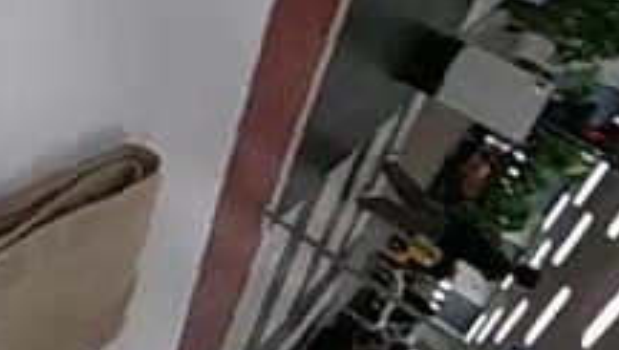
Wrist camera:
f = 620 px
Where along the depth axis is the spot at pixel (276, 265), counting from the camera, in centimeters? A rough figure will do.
463 cm

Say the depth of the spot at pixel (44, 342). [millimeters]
492 mm

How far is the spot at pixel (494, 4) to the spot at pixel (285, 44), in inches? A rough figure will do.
217 in

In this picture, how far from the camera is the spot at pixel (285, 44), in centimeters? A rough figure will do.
279 cm

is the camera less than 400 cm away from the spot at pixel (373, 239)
no

